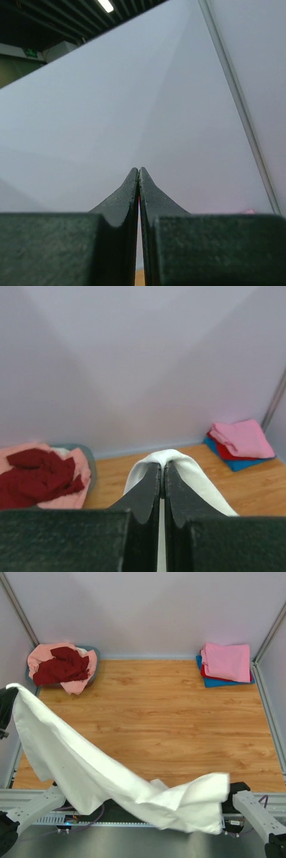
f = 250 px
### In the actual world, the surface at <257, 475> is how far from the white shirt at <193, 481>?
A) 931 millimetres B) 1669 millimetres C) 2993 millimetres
A

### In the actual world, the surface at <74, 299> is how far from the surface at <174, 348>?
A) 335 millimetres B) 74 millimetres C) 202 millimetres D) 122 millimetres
A

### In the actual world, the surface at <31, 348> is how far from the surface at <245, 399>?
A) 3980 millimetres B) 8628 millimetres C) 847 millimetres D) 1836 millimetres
C

